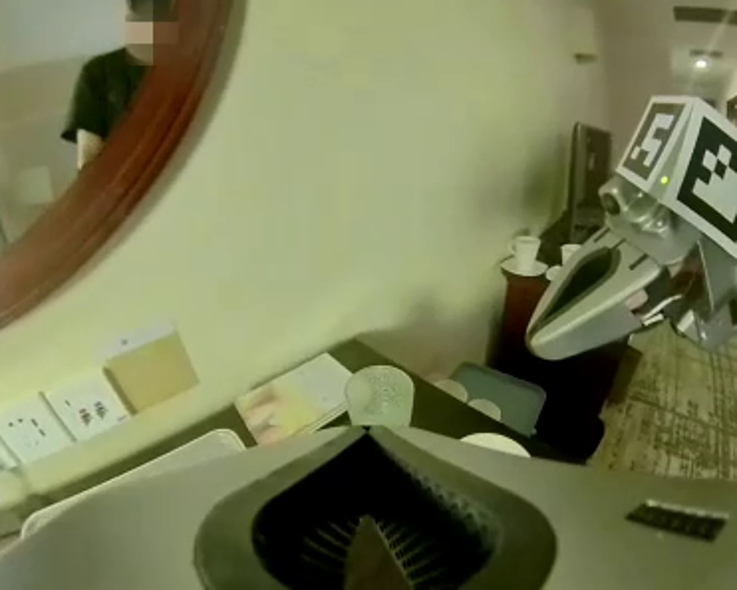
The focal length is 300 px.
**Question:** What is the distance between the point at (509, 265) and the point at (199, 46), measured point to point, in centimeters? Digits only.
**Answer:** 100.0

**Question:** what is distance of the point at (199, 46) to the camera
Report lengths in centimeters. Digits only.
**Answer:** 25.6

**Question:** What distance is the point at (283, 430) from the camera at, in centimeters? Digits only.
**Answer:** 38.2

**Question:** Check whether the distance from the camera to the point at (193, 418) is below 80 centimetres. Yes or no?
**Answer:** yes

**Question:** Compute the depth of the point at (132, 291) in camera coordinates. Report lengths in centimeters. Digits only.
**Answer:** 31.3

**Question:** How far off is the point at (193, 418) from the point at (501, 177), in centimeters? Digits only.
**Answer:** 99.5

